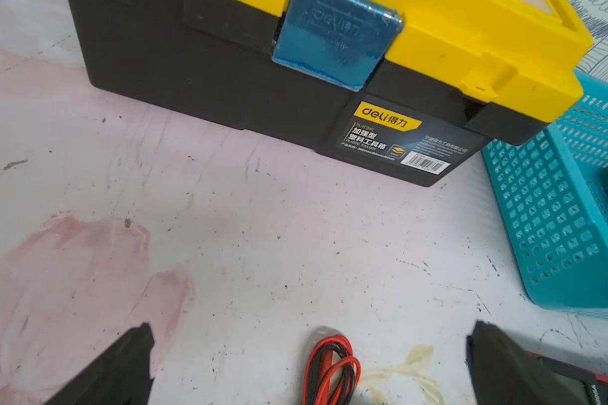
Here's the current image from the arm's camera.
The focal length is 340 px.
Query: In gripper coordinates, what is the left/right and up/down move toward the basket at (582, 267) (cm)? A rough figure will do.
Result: It's 21 centimeters right and 10 centimeters down.
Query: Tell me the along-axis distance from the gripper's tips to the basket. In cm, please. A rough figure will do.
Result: Approx. 13 centimeters.
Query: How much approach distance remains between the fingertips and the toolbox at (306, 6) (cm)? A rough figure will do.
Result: Approx. 14 centimeters.
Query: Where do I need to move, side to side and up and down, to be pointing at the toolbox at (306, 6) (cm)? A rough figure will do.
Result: Roughly 0 centimeters left and 7 centimeters up.
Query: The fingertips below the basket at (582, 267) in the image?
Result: Yes.
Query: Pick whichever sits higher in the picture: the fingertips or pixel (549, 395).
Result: The fingertips are higher in the picture.
